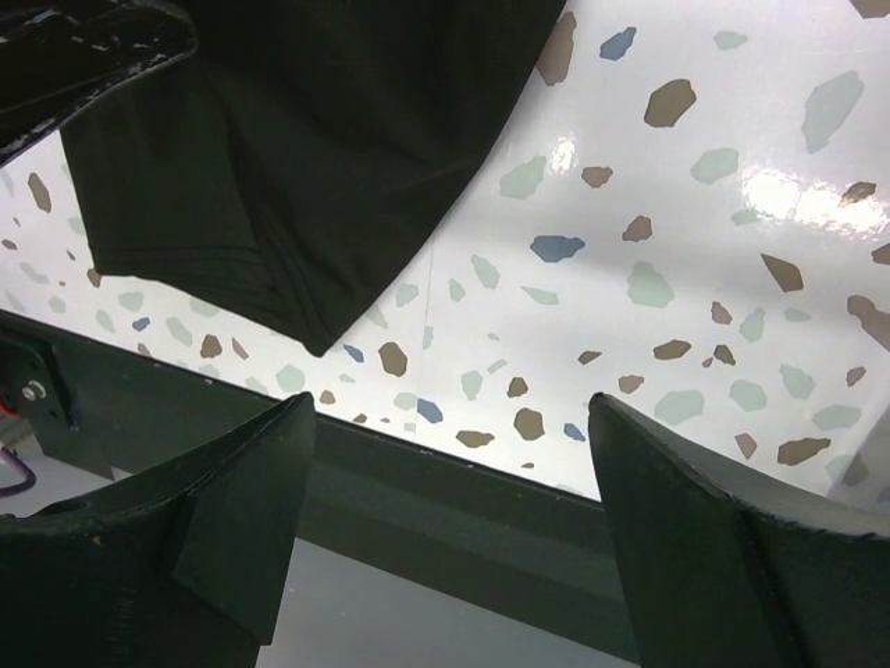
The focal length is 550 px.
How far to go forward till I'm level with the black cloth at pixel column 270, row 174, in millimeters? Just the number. 115
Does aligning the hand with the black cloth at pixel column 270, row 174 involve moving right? no
